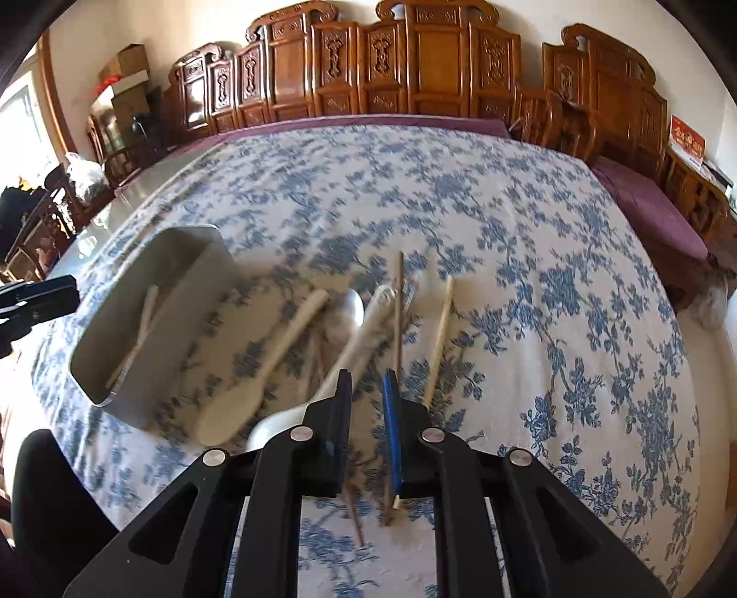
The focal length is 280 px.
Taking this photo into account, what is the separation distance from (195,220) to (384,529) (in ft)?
1.52

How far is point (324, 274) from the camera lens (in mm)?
267

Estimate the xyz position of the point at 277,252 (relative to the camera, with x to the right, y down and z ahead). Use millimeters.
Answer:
(-98, -63, 296)

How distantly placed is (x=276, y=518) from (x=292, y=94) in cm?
153.8

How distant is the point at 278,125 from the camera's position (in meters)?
1.09

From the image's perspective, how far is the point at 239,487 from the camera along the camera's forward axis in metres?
0.06

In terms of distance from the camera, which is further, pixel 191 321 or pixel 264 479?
pixel 191 321

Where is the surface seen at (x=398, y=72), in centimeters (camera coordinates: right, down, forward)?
(13.4, -101.6, 89.0)

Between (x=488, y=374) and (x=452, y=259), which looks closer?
(x=488, y=374)

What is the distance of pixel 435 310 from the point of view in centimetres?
23.1

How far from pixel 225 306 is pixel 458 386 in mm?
222

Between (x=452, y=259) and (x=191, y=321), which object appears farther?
(x=452, y=259)

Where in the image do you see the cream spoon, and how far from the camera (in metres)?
(272, 364), 0.212 metres

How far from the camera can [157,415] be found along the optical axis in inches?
7.34

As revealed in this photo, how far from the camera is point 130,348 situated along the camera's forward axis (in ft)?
0.75

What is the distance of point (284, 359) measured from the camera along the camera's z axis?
0.21 metres

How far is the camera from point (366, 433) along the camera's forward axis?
0.575ft

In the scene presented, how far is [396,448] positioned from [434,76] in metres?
1.31
